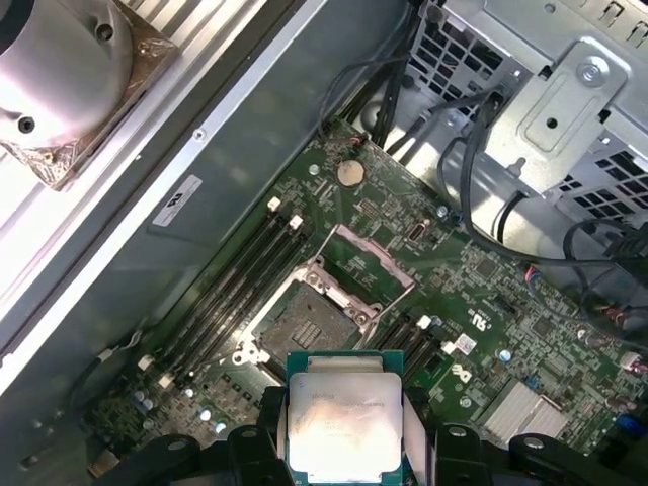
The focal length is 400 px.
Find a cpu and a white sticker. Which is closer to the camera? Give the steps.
Cpu: pixel (343, 423), depth ≈ 15.1 cm
White sticker: pixel (179, 200), depth ≈ 19.8 cm
Depths: 15.1 < 19.8
Closer: cpu
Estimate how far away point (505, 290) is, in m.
0.295
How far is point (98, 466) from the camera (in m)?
0.274
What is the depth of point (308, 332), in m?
0.295
